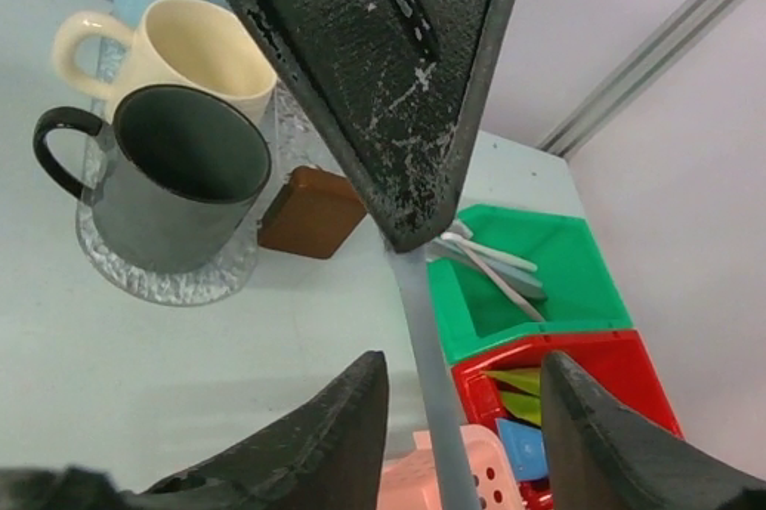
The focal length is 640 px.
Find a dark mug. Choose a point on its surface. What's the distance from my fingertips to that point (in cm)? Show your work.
Where the fingertips would meet: pixel (461, 362), depth ≈ 14.9 cm
Dark mug: pixel (194, 153), depth ≈ 41.7 cm
Forward = object depth - fingertip depth = 41.7 - 14.9 = 26.8 cm
Right of the fingertips ≈ -17.6 cm
Down from the fingertips ≈ -10.7 cm
Distance = √(forward² + right² + down²) = √(26.8² + (-17.6)² + (-10.7)²) = 33.8 cm
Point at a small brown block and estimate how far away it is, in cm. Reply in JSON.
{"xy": [317, 212], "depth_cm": 45.1}
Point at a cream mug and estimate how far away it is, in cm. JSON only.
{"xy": [190, 46], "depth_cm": 44.4}
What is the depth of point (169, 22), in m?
0.425
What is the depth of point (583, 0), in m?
0.671
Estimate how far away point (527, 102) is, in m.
0.787
